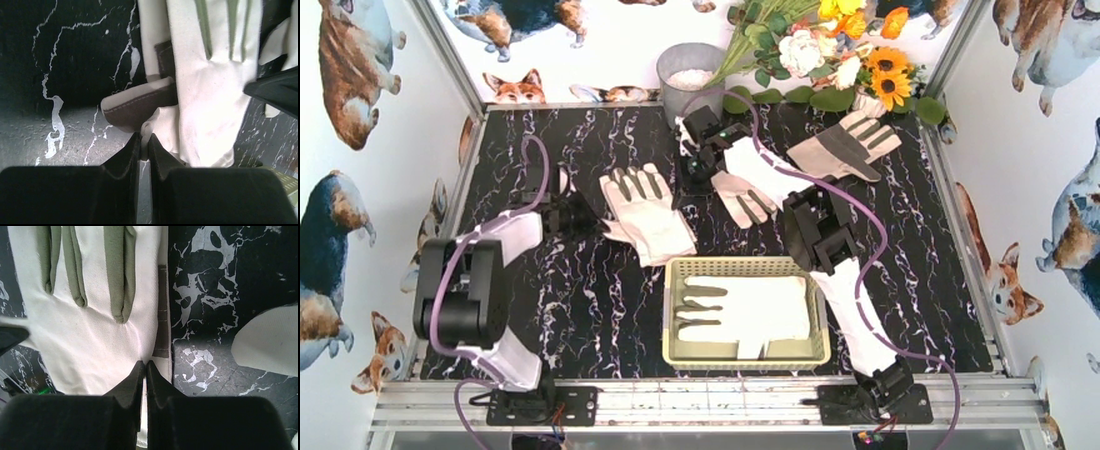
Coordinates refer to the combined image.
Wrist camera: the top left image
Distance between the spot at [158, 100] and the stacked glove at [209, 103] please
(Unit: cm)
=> 5.7 centimeters
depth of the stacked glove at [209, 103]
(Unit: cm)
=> 18.4 centimeters
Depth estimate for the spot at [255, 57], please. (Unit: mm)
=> 204 millimeters
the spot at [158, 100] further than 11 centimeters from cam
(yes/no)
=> yes
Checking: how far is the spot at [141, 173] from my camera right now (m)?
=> 0.213 meters
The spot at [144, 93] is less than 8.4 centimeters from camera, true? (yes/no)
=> no
